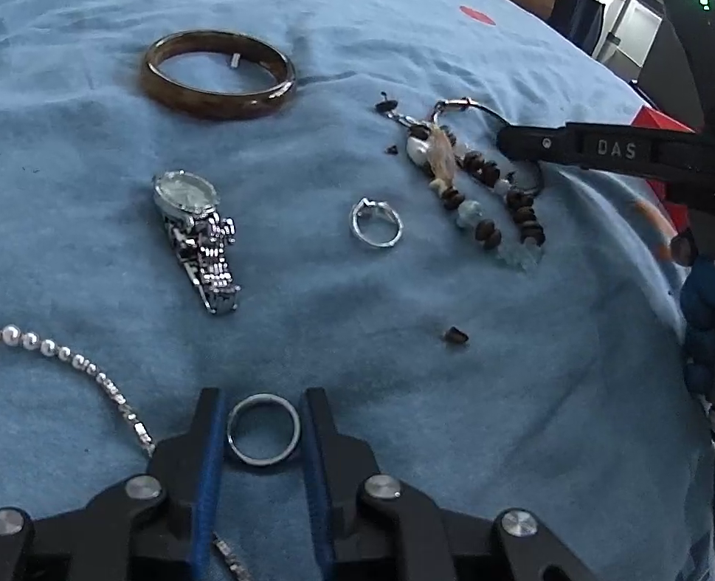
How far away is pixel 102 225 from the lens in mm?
128

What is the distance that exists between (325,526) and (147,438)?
55 millimetres

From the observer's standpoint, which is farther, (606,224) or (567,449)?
(606,224)

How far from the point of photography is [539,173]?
0.220 metres

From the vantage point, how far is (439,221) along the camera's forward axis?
172 mm

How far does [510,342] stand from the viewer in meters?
0.150

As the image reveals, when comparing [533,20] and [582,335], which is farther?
[533,20]

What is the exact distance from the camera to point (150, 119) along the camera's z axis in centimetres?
15.8

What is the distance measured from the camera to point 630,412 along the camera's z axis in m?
0.150

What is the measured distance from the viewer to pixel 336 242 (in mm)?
151

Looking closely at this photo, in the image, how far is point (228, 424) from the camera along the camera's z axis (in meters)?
0.109

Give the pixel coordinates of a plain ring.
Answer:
(263, 434)

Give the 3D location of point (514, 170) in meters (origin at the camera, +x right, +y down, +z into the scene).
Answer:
(0.082, -0.059, 0.216)

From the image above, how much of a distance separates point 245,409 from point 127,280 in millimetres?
52

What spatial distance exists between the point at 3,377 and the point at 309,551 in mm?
93

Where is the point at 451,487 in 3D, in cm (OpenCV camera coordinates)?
(2.8, 5.4, 11.7)

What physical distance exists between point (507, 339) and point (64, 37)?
0.850 feet

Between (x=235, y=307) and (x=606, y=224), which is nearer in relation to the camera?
(x=235, y=307)
